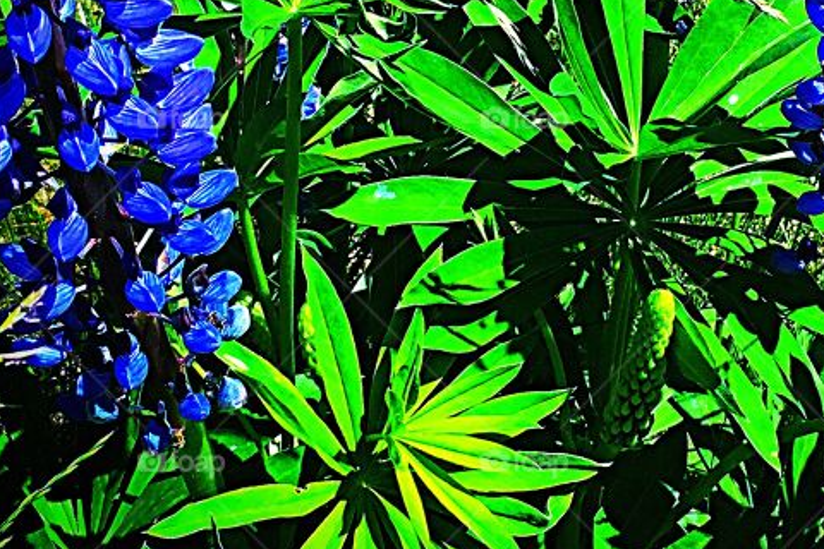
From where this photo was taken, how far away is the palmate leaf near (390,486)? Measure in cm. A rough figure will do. 53
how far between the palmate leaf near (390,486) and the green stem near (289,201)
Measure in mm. 85
